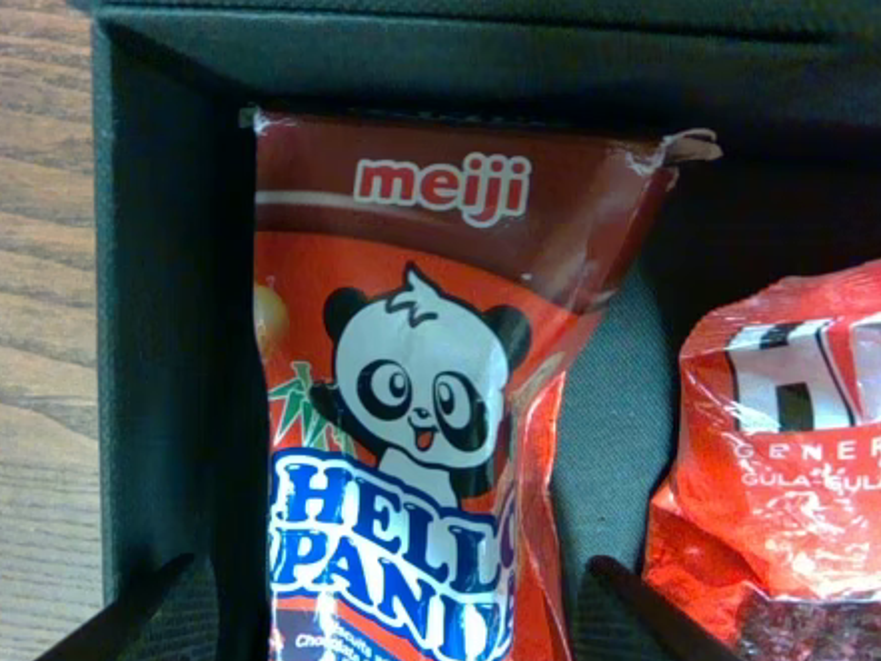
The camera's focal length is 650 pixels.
### how far to the red snack bag at (450, 236) from the fingertips
(A) 32 mm
(B) 85 mm
(C) 52 mm
C

